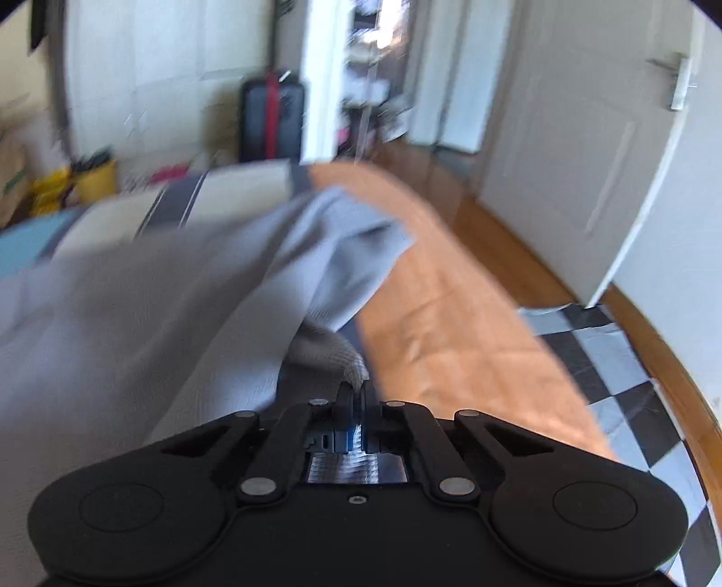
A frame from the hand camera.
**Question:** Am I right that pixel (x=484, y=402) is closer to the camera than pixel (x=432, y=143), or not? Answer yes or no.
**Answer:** Yes

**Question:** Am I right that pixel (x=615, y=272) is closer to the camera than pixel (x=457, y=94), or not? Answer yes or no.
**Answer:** Yes

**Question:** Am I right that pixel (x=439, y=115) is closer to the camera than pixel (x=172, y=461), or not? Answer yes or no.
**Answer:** No

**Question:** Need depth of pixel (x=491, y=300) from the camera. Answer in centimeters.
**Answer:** 31.0 centimeters

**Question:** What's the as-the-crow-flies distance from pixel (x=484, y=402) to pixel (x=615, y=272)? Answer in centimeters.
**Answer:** 111.0 centimeters

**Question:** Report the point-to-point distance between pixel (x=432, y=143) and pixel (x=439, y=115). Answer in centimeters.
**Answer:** 24.1 centimeters

